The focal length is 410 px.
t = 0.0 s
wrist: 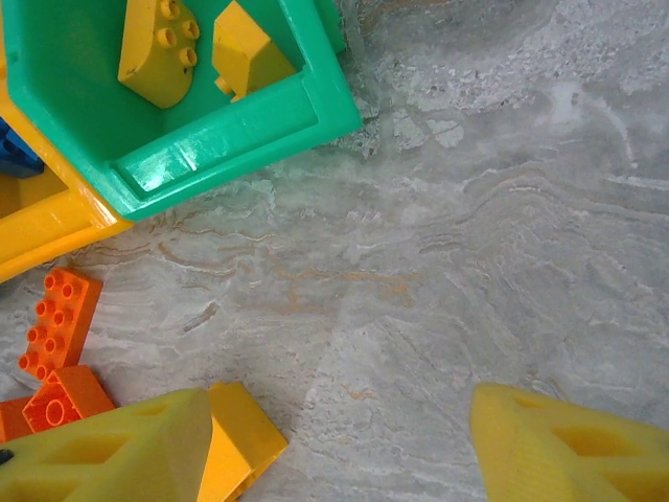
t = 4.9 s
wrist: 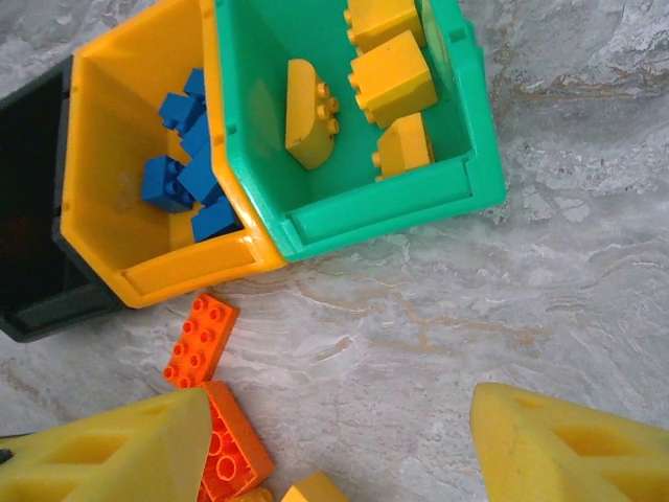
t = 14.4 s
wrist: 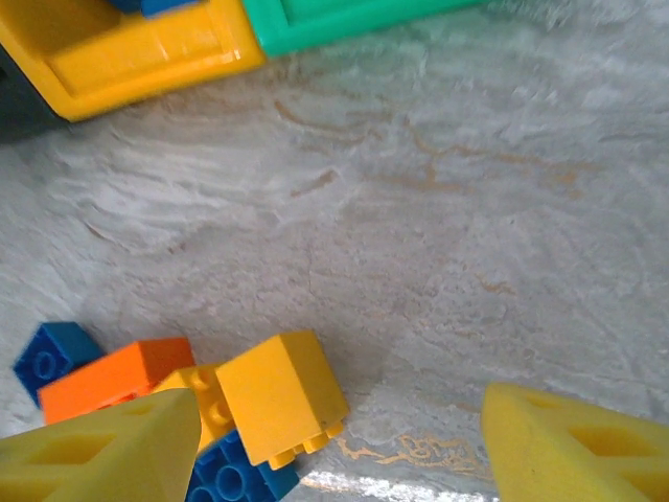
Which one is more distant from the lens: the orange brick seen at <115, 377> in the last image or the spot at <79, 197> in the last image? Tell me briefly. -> That would be the spot at <79, 197> in the last image.
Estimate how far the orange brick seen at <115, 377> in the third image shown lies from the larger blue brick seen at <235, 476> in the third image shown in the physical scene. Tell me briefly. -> They're about 6.7 cm apart.
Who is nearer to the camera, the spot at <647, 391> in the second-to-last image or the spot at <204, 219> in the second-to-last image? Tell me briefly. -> Closer: the spot at <647, 391> in the second-to-last image
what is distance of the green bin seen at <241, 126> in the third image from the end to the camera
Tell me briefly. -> Around 16.5 cm.
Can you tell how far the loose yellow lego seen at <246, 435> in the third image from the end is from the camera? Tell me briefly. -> Maybe 17.0 cm.
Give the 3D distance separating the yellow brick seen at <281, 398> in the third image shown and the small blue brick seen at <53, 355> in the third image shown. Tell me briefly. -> Somewhere around 13.5 cm.
